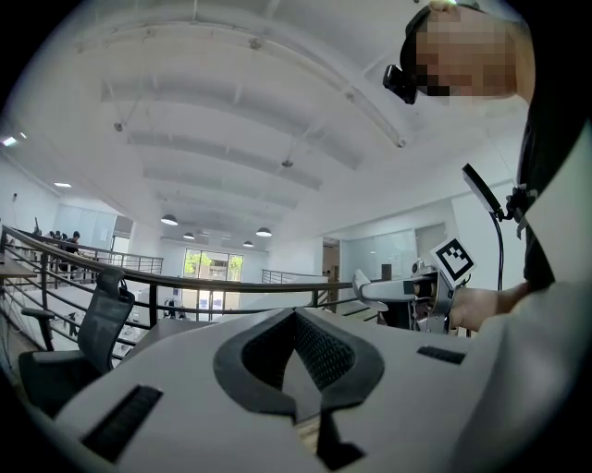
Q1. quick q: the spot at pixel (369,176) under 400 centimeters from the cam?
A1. Yes

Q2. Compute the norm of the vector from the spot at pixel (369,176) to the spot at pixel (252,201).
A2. Around 4.240 meters, point to point.

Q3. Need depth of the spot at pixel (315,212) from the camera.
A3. Close to 4.405 meters.

